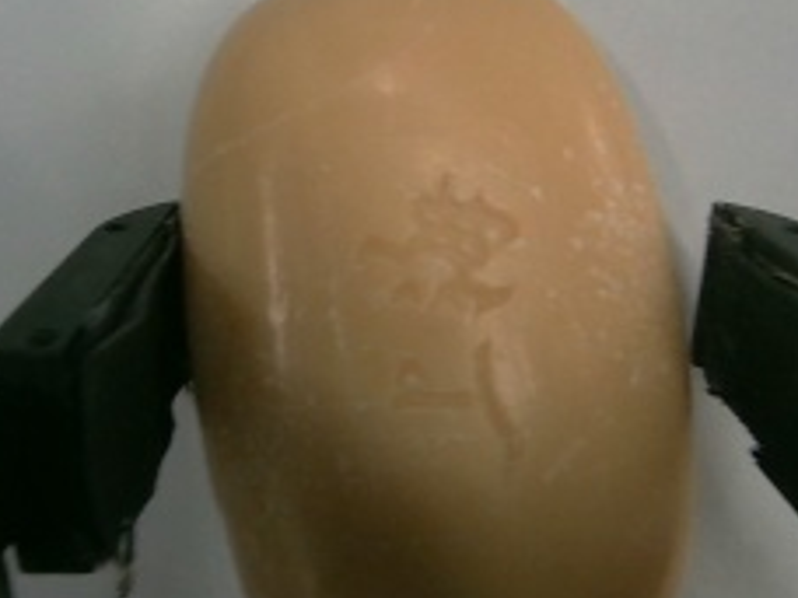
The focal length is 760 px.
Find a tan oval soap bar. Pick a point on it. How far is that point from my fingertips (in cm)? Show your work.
Where the fingertips would meet: at (440, 253), depth: about 11.2 cm
Tan oval soap bar: at (435, 305), depth: about 7.0 cm
Forward = object depth - fingertip depth = 7.0 - 11.2 = -4.2 cm
Right of the fingertips: about -0.4 cm
Down from the fingertips: about 0.2 cm
Total distance = sqrt(forward^2 + right^2 + down^2) = sqrt((-4.2)^2 + (-0.4)^2 + 0.2^2) = 4.2 cm
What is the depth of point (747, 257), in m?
0.081
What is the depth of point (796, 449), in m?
0.074
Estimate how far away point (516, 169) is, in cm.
7.4
